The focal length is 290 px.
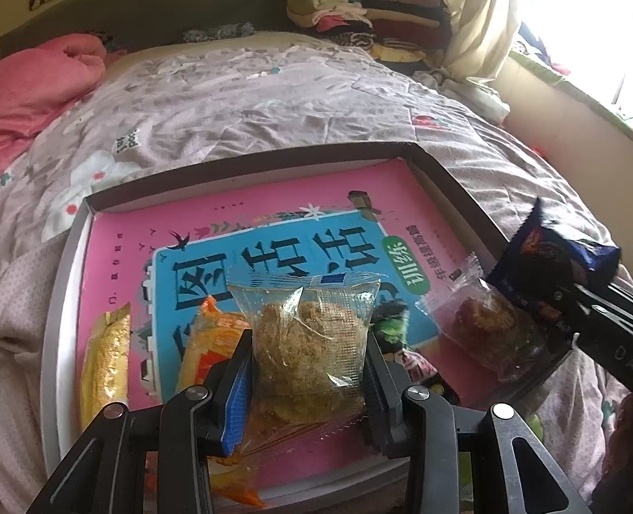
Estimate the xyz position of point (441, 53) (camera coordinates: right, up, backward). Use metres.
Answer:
(0.752, 1.221, -1.294)

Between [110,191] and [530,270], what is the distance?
29.8cm

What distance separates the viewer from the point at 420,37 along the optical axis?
4.145 ft

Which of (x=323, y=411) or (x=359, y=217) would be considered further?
(x=359, y=217)

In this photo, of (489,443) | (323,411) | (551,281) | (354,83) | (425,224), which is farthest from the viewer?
(354,83)

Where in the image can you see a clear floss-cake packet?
(311, 341)

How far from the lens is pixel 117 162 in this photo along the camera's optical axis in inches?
10.33

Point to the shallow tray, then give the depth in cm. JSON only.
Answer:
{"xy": [65, 271], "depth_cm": 13.9}

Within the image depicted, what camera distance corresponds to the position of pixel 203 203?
0.711 feet

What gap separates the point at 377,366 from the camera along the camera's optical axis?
0.091m

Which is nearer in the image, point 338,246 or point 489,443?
point 489,443

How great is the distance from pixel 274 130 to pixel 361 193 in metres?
0.166

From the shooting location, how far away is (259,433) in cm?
9.4

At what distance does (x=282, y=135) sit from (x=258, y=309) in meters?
0.274

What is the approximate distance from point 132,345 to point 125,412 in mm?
97

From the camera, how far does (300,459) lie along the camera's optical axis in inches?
4.44

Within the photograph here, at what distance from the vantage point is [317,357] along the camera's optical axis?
3.67 inches

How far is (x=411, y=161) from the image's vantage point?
0.251 meters

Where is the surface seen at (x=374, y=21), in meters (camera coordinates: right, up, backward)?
(0.331, 1.332, -1.203)
